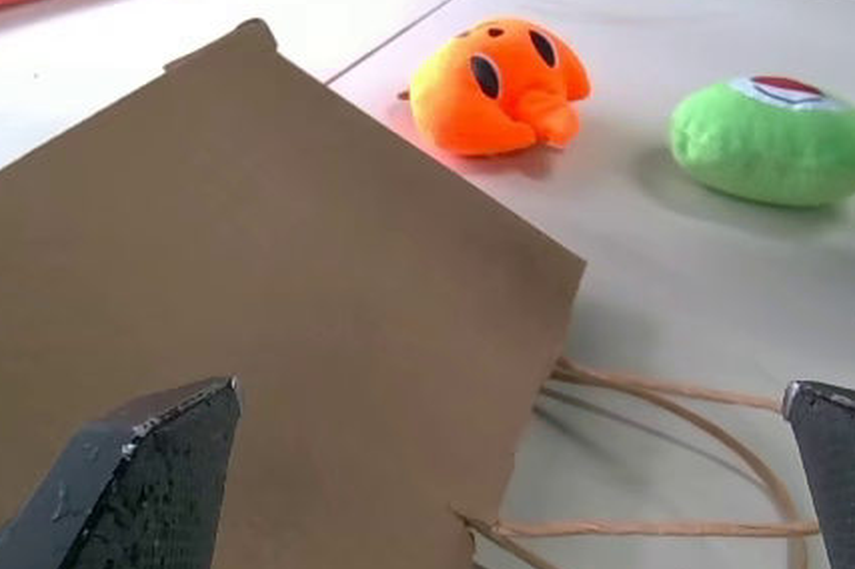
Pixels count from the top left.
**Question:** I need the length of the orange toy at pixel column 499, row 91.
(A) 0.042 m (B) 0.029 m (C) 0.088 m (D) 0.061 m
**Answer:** (C) 0.088 m

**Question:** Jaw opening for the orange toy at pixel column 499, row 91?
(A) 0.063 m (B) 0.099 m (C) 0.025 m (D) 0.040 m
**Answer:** (A) 0.063 m

